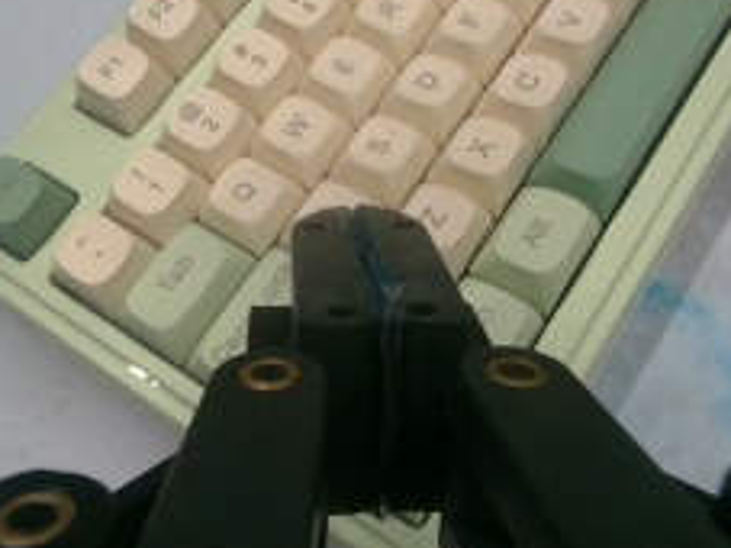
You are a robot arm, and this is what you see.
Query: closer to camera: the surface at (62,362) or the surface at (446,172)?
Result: Should be the surface at (446,172).
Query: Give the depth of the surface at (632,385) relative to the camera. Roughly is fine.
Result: I'd estimate 15 centimeters.
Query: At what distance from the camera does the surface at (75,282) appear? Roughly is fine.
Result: I'd estimate 14 centimeters.
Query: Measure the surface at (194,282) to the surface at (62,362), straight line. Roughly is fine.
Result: My estimate is 6 centimeters.
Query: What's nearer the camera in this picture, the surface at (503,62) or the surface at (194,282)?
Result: Closer: the surface at (194,282)
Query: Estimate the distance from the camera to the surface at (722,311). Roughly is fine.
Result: It's about 16 centimeters away.
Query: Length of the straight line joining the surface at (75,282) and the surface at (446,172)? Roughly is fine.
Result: I get 8 centimeters.
